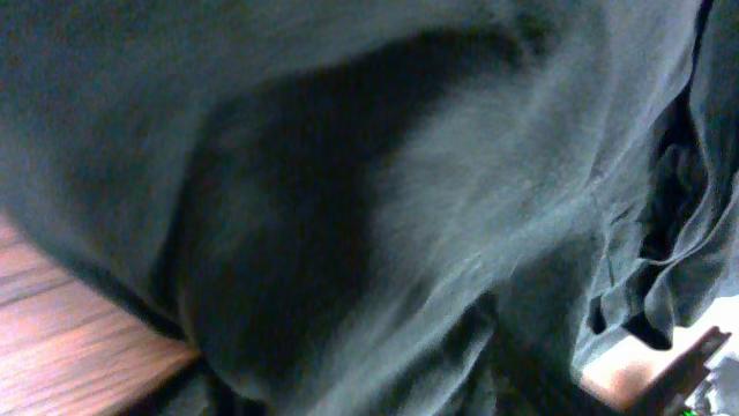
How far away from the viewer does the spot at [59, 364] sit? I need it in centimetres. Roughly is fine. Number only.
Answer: 8
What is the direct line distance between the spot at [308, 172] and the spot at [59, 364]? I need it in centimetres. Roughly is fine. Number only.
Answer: 6
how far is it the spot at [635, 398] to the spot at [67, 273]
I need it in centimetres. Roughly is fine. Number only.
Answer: 50
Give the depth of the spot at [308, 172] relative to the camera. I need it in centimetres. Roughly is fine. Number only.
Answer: 9
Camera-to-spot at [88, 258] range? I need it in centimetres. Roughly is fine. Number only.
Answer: 7
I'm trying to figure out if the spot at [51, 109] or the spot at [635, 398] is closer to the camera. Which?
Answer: spot at [51, 109]
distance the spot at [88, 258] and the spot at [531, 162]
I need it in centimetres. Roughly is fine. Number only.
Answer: 13
